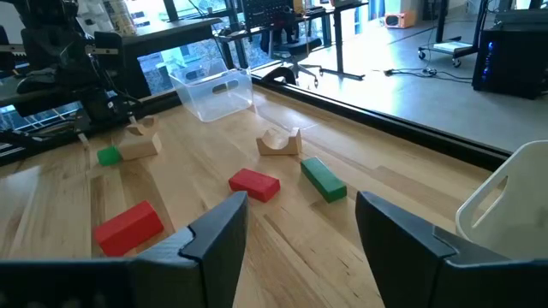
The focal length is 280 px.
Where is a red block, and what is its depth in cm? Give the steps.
Pixel: (135, 225)
Endpoints: (119, 214), (137, 245)
Size in pixels = √((137 - 119)² + (245 - 214)²) = 36 px
Real size ≈ 3.9 cm
Depth = focal length · real size / size in pixels = 280 · 3.9 / 36 = 30.3 cm
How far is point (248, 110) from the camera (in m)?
0.593
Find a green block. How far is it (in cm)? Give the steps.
Pixel: (330, 185)
Endpoints: (315, 187), (331, 171)
Size in pixels = √((331 - 315)² + (187 - 171)²) = 23 px
Real size ≈ 2.7 cm
Depth = focal length · real size / size in pixels = 280 · 2.7 / 23 = 32.9 cm
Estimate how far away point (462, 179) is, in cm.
31.2
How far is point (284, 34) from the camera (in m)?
3.359
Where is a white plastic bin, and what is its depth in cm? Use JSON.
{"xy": [509, 230], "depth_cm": 24.1}
